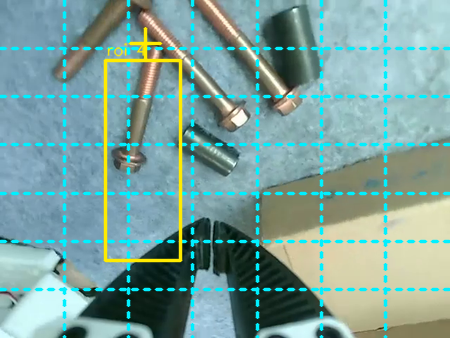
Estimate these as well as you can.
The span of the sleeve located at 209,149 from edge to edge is 16 mm.
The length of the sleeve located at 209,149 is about 35 mm.
